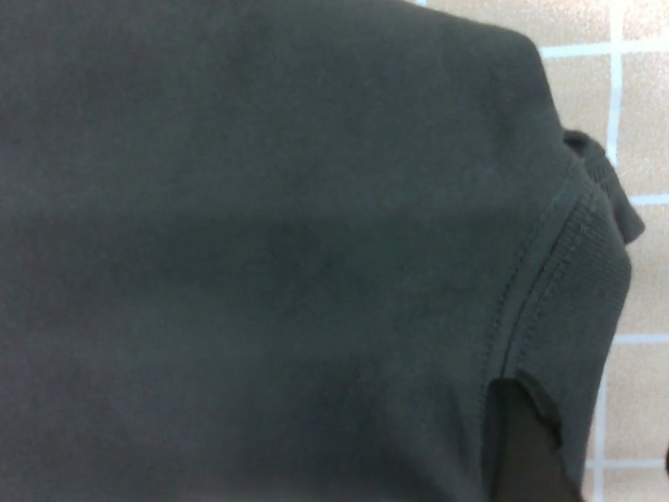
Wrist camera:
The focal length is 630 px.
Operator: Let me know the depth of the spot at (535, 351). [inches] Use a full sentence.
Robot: The depth of the spot at (535, 351) is 6.3 in.
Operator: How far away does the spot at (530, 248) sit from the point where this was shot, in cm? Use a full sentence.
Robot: The distance between the lens and the spot at (530, 248) is 15.8 cm.
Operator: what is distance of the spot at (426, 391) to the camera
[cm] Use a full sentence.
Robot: The spot at (426, 391) has a depth from the camera of 16.9 cm.
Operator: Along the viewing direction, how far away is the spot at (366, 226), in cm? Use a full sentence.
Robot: The spot at (366, 226) sits 16.5 cm from the camera.
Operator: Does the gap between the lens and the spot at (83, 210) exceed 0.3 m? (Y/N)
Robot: N
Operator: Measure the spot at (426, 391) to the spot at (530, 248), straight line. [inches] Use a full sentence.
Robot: Measured point to point, the spot at (426, 391) and the spot at (530, 248) are 1.9 in apart.
